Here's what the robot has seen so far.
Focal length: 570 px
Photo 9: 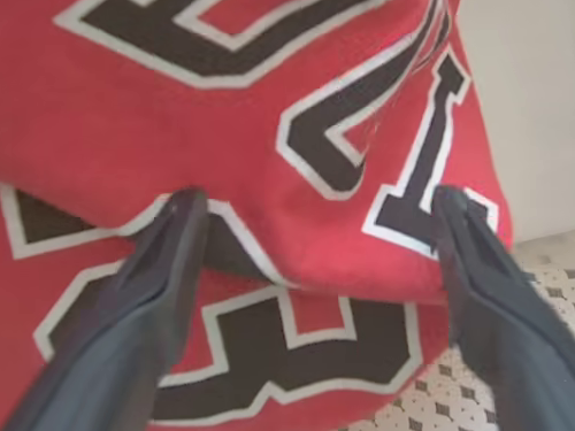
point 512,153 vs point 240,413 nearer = Point 240,413.
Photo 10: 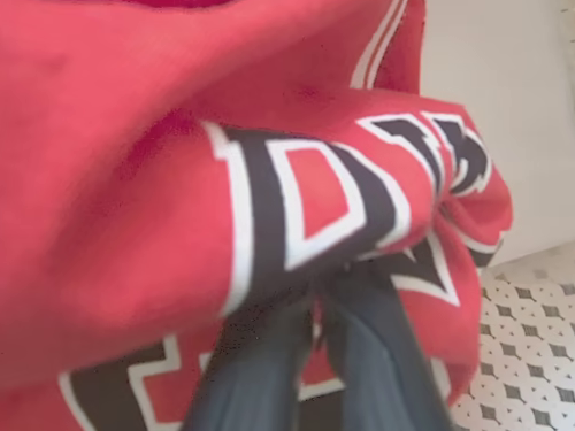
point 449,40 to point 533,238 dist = 9.5 cm.
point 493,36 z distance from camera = 19.4 cm.
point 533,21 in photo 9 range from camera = 20.4 cm.
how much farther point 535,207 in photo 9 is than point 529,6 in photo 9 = 4.2 cm.
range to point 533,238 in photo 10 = 23.3 cm.
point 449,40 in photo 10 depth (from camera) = 19.4 cm.
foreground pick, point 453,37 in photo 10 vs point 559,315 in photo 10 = Point 453,37 in photo 10.
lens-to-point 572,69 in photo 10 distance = 19.9 cm.
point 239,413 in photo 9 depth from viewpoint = 14.1 cm.
